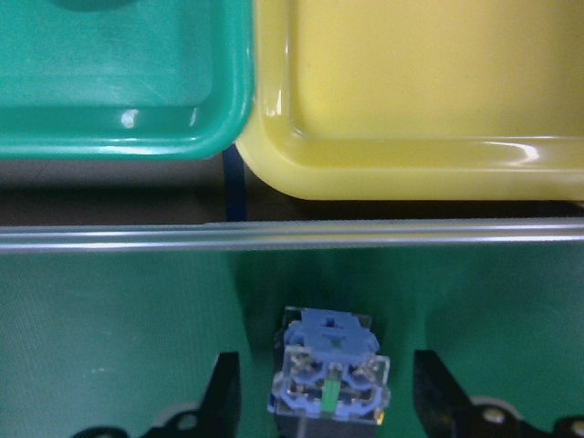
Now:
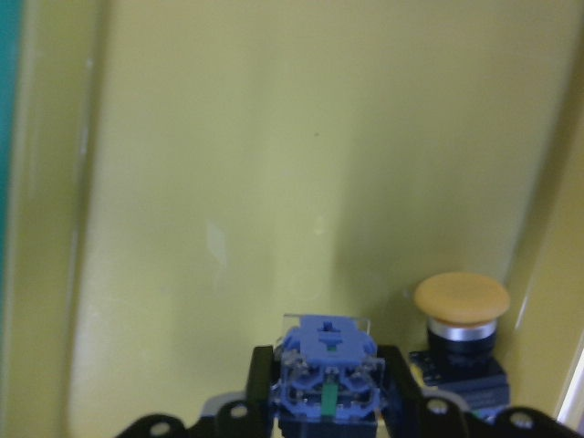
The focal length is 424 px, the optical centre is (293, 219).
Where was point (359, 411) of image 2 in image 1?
moved
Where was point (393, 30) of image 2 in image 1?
out of view
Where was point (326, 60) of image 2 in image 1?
out of view
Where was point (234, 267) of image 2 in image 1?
out of view
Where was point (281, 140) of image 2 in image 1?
out of view
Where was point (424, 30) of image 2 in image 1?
out of view
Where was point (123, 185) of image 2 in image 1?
out of view
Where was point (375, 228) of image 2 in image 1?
out of view
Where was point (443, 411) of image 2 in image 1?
on the gripper
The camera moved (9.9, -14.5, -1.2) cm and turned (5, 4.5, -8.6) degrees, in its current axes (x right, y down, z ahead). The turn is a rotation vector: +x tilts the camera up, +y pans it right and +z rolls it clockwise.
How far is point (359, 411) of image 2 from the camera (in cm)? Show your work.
Same point in image 1: it moved, so can't triangulate
Depth ≈ 13.3 cm
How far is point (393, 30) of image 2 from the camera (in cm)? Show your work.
Same point in image 1: out of view, so can't triangulate
Depth ≈ 18.7 cm
